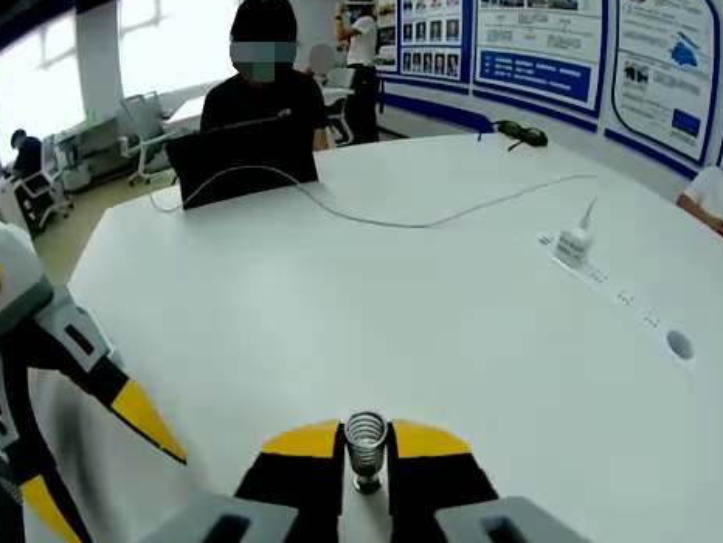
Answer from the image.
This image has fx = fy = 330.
- Identify whichever of the spring near 363,447 and the laptop near 245,162 lies farther from the camera. Reply in plain English.
- As for the spring near 363,447 and the laptop near 245,162, the farther away is the laptop.
- depth of pixel 559,230
(in millimeters) Reply in plain English.
- From where the picture was taken, pixel 559,230 is about 383 mm away.
- If you measured from the camera, would pixel 211,287 or pixel 180,132 be closer? Reply in plain English.
- Of pixel 211,287 and pixel 180,132, the camera is closer to pixel 211,287.
- Compute the depth difference, pixel 325,219 minus pixel 180,425. (in millimeters) Reply in plain English.
- The extra depth of pixel 325,219 over pixel 180,425 is 229 mm.
